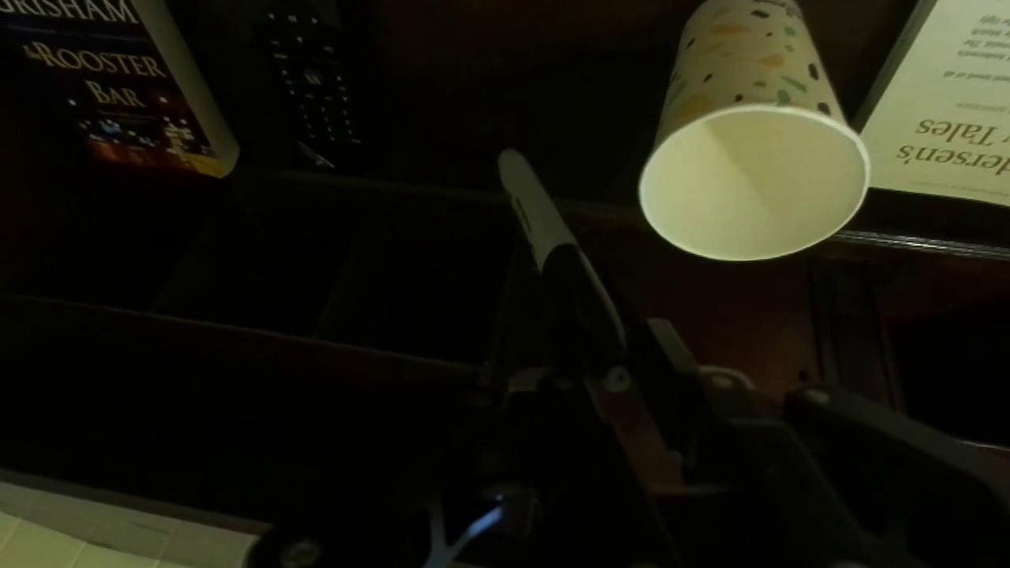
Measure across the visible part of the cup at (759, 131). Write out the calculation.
Physical span ≈ 8.1 cm
Endpoints: (664, 104), (869, 163)
Apparent span = sqrt((869 - 664)^2 + (163 - 104)^2) = 213 px
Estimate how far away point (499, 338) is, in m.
0.362
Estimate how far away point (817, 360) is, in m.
0.352
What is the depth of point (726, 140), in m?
0.279
